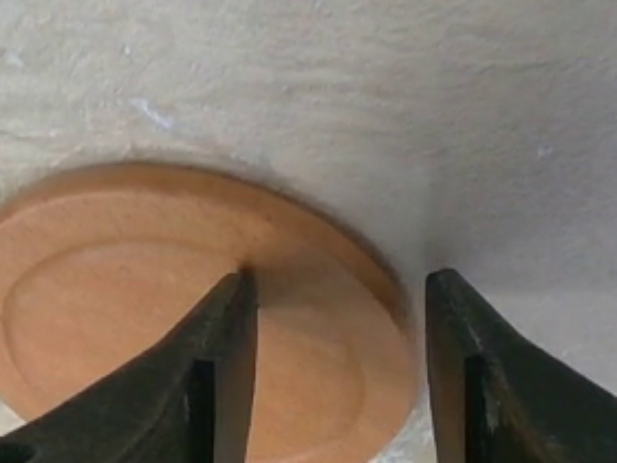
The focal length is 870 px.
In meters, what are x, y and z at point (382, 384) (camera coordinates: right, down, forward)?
(0.014, 0.028, 0.161)

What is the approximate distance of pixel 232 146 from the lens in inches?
5.45

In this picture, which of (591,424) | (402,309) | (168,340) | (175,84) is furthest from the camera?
(402,309)

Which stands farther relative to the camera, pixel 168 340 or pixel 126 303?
pixel 126 303

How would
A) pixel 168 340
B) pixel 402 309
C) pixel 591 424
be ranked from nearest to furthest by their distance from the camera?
pixel 591 424
pixel 168 340
pixel 402 309

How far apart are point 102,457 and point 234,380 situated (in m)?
0.035

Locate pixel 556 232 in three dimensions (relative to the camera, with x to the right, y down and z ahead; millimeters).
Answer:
(41, 0, 141)

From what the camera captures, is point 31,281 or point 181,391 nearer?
point 181,391

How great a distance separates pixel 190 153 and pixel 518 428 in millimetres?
78

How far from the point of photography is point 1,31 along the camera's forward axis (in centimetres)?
13.0

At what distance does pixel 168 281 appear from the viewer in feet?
0.504

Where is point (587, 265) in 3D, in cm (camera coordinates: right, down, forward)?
(4.7, 0.6, 14.5)

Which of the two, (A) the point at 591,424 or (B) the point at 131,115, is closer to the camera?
(A) the point at 591,424

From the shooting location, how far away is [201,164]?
14.2 cm

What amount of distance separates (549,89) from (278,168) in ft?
0.145

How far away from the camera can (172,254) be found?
14.8 centimetres

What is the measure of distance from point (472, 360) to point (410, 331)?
2.16 inches

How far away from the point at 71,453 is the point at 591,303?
10.3 cm

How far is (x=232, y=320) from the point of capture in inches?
4.76

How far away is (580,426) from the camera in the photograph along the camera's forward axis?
8.0cm

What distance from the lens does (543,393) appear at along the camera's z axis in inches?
3.54

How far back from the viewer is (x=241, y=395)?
0.377 feet

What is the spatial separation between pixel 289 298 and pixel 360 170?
0.028 m
